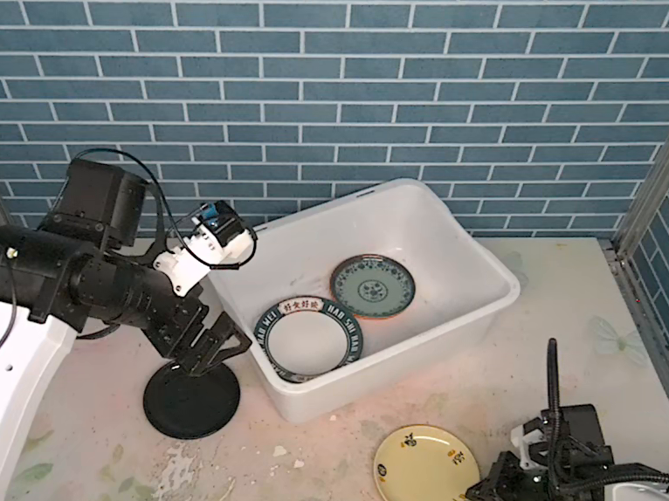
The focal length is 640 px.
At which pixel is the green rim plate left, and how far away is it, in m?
(305, 339), 1.068 m
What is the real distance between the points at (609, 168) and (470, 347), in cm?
41.4
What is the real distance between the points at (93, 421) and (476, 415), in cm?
59.6
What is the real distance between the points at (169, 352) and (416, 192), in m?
0.669
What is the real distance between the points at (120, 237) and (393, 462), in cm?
57.2
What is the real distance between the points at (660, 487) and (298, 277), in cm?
68.0
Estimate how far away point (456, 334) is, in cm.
92.5
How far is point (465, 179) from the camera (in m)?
1.162
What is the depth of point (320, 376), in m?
0.868
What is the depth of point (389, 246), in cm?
120.7
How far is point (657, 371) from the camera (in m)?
1.069
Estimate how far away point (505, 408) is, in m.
1.017
